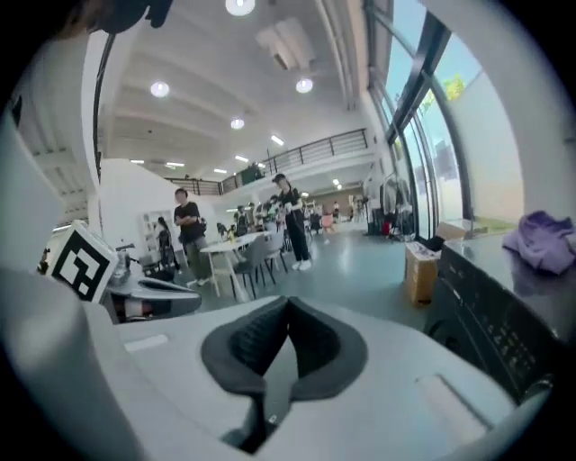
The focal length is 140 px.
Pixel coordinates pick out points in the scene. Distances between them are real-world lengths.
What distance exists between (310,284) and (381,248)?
1.774 meters

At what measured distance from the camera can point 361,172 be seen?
459.1 cm

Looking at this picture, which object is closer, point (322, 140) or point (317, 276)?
point (317, 276)

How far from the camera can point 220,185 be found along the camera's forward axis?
20.248ft

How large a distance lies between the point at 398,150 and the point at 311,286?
383.7cm

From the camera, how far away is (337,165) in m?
4.500

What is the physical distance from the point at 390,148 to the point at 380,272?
11.474ft

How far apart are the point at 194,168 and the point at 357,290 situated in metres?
7.744

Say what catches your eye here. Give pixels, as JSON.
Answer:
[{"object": "machine", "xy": [496, 314]}]

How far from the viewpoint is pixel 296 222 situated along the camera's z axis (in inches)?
90.92

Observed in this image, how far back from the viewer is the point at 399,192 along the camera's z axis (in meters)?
2.411

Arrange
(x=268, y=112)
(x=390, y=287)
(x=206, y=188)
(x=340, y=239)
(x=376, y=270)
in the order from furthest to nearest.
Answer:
(x=206, y=188), (x=268, y=112), (x=340, y=239), (x=376, y=270), (x=390, y=287)

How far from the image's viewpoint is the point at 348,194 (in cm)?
505.0

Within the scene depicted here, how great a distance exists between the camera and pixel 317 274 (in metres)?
2.083

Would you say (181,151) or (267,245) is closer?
(267,245)

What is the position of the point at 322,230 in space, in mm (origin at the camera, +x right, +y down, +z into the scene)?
(1387, -5, 5665)

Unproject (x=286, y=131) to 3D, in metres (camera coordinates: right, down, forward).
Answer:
(-0.120, -3.902, 4.692)

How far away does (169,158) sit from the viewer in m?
4.675
